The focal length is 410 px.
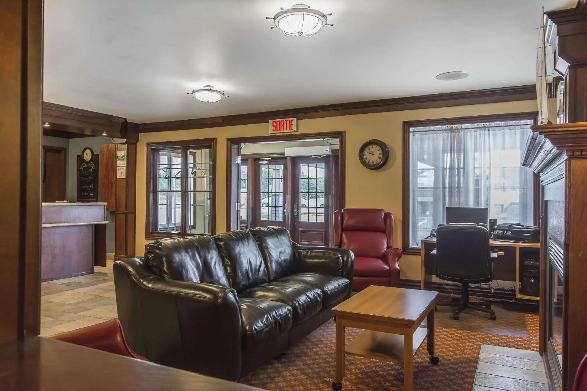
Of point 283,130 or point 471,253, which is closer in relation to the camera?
point 471,253

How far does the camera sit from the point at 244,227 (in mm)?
8609

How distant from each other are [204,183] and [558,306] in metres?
5.55

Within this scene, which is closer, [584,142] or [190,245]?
[584,142]

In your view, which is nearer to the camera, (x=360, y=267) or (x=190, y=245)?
(x=190, y=245)

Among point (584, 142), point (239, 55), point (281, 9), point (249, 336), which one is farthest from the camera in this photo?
point (239, 55)

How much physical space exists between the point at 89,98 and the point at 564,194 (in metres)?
5.34

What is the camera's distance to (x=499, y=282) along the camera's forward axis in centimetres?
511

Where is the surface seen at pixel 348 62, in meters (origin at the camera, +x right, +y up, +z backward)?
(0.51, 1.25, -3.82)

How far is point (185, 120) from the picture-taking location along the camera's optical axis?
6.66 meters

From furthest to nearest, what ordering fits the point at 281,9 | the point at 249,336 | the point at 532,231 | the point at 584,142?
the point at 532,231
the point at 281,9
the point at 249,336
the point at 584,142

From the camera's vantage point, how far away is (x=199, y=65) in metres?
3.97

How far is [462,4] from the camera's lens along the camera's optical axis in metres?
2.67

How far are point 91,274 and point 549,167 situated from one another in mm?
5989

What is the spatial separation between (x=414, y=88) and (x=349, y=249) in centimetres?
203

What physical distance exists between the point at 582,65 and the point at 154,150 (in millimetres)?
6159

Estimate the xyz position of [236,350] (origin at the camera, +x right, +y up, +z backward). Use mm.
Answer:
(-311, -851, -2236)

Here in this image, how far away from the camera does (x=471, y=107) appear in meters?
4.84

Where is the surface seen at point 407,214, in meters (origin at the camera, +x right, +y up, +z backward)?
(1.44, -0.24, -5.16)

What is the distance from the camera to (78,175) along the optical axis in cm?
797

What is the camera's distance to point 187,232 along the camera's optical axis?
6895 mm

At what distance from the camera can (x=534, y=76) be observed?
420 cm

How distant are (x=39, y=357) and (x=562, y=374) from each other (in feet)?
6.56
